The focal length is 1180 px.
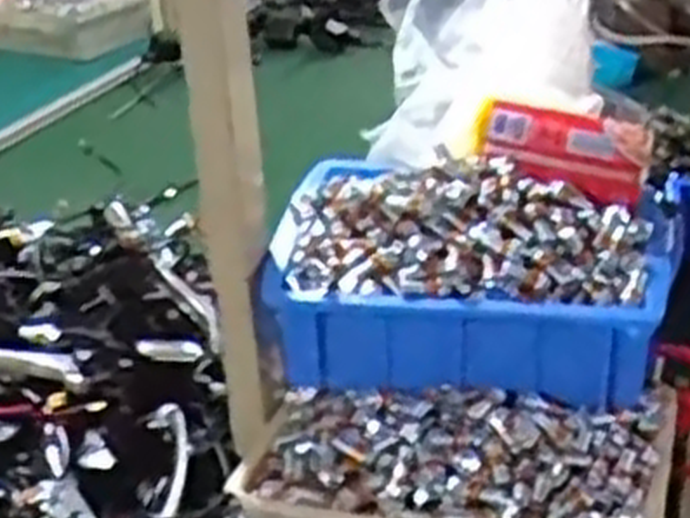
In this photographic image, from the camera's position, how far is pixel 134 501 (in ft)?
2.390

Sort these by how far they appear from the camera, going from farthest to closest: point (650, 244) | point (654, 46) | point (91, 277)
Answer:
point (654, 46) → point (91, 277) → point (650, 244)

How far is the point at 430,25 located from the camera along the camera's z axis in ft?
3.077

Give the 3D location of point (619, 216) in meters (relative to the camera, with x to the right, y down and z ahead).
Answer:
(0.175, -0.027, 0.741)

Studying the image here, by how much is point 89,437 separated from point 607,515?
31.2 centimetres

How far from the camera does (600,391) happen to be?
2.340ft

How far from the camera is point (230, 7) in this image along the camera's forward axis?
0.676 metres

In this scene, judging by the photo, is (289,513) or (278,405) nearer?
(289,513)

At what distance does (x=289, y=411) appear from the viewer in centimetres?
76.5

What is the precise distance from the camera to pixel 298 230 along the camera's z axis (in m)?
0.776

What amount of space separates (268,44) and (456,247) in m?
1.306

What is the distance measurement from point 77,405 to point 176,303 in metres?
0.150

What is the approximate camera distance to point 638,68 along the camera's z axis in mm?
1720

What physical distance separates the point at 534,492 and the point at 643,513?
0.062m

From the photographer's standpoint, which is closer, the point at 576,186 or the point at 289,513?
the point at 289,513

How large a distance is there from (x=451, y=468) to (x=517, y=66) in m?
0.332

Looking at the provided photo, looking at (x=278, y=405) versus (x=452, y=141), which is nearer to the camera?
(x=278, y=405)

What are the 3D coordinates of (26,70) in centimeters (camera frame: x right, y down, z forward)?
(-52.0, -31.0, 196.3)

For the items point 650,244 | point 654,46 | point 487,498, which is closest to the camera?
point 487,498

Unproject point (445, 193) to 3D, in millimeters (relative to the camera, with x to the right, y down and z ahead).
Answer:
(64, -41, 742)

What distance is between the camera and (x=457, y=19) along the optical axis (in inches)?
36.54

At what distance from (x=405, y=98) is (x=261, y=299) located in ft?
0.879

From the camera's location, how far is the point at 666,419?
2.381ft
